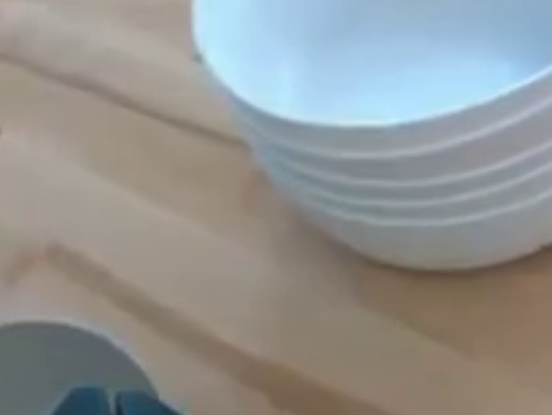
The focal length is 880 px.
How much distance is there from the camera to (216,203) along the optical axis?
44.5 cm

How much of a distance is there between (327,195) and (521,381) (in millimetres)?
105

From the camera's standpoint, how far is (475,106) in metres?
0.279

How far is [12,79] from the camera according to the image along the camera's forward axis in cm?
55.5

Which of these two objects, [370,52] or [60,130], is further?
[60,130]

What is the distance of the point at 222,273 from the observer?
419mm

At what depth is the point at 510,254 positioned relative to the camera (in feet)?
1.116

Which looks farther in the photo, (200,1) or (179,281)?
(179,281)

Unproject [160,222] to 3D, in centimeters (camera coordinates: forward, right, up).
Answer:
(44.8, -5.9, -0.7)

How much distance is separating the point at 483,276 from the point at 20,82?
31.2 cm

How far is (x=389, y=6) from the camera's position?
1.430 feet

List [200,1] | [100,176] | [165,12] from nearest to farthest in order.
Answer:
[200,1] < [100,176] < [165,12]

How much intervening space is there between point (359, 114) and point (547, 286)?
0.111 meters

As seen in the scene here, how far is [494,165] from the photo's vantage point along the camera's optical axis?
299mm

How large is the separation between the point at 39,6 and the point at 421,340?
1.185 ft

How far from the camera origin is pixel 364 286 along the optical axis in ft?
1.294

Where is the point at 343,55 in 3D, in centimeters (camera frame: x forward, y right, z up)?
(42.6, 2.8, 6.8)

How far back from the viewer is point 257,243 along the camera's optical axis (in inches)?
16.68

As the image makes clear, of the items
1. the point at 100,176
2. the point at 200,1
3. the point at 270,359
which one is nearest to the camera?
the point at 200,1

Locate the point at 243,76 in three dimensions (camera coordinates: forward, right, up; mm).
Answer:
(368, -14, 52)

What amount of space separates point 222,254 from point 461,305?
0.110 meters

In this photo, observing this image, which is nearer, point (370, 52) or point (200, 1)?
point (200, 1)

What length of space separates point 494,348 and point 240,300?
0.350ft
